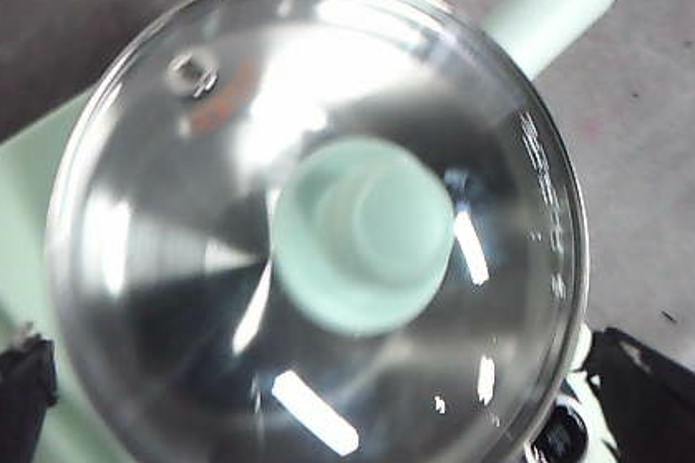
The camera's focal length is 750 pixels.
For a straight-on approach to the mint-green knob @ (362, 223), what lateral and vertical repositioning does the gripper need first? (Unit: inches) Format: JSON Count right and up as positive.
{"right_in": 0.3, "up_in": 0.0}

how much further does the gripper need to advance to be level with the lid @ (317, 224)
(Unit: inches) Format: JSON
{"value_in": 2.5}

How far must the arm move sideways so the gripper is aligned with the lid @ (317, 224)? (Unit: inches) Format: JSON Use signs: + is right.
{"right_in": -0.1}

How much more must the gripper move forward for its fingers to be level with the mint-green knob @ (362, 223)? (Unit: inches) Format: JSON
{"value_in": 2.1}

